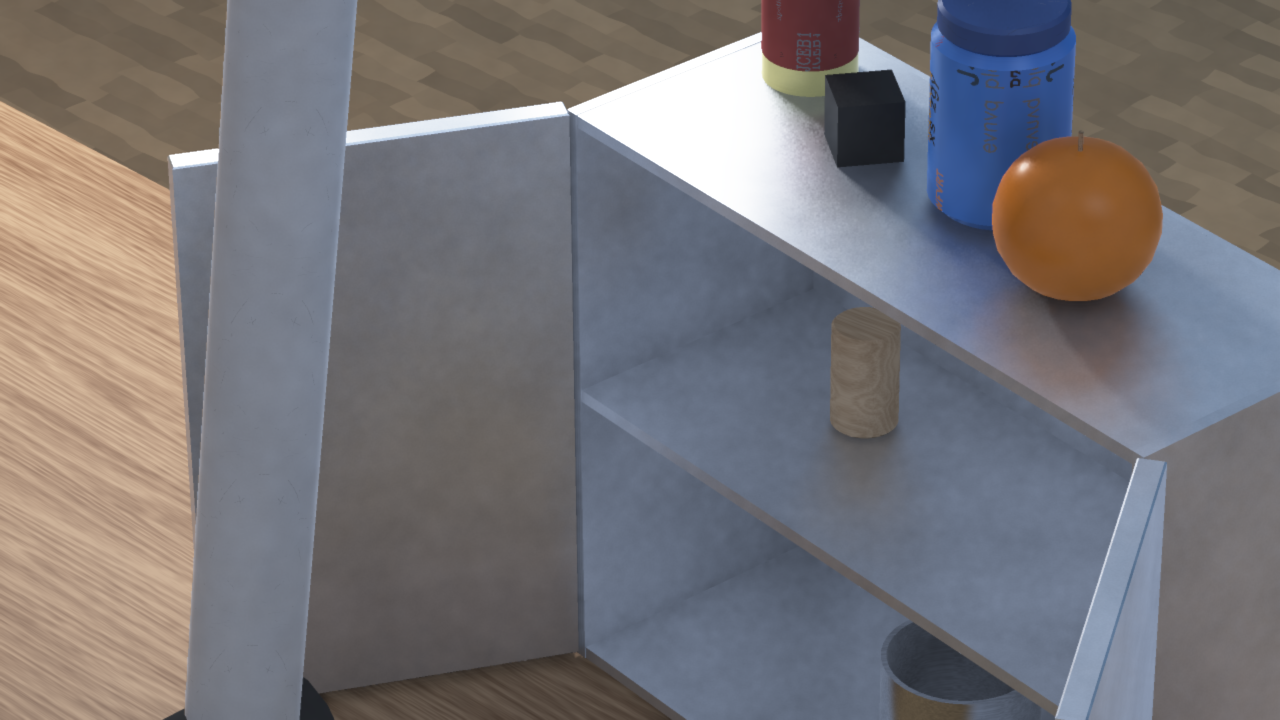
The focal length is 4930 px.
Looking through the camera, the cylinder at (864, 373) is about 2.57 m away.
The estimated depth of the jar at (994, 96) from the camera is 2.40 m.
Comparing the surface at (921, 65) and the block at (864, 118), the smaller distance from the camera belongs to the block at (864, 118).
The distance from the camera to the surface at (517, 234) comes out to 2.58 m.
In camera coordinates, the surface at (694, 424) has a depth of 2.61 m.
The surface at (811, 693) sits 2.69 m from the camera.
Comparing the surface at (39, 58) with the surface at (1157, 230), the nearer to the camera is the surface at (1157, 230).
The depth of the surface at (616, 658) is 2.72 m.
